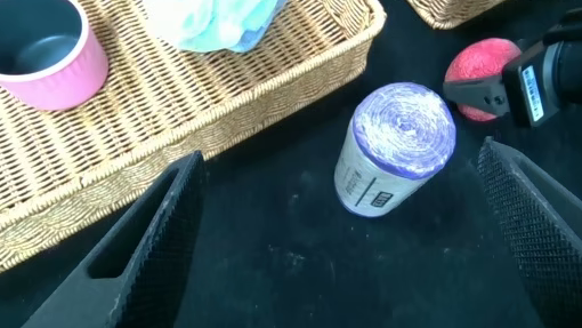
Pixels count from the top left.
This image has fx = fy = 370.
Q: The pink-red ball at [483, 60]: more than 100 millimetres from the lens or not?
A: yes
Q: Which is nearest the camera out of the spot at pixel [201, 81] and the spot at pixel [421, 290]?
A: the spot at pixel [421, 290]
Q: From the camera, how far is the spot at pixel [115, 168] (millimetres)? A rough figure will do.
A: 257 millimetres
Q: How much distance separates the camera from the spot at pixel [292, 21] (millimetres)? A rough figure will do.
A: 379 millimetres
Q: need distance the pink-red ball at [483, 60] to the spot at pixel [217, 160]
[millimetres] A rough figure will do.
A: 246 millimetres
Q: How far is the spot at pixel [330, 278] from me, looking through this camera (millimetres)? A rough figure will do.
A: 298 millimetres
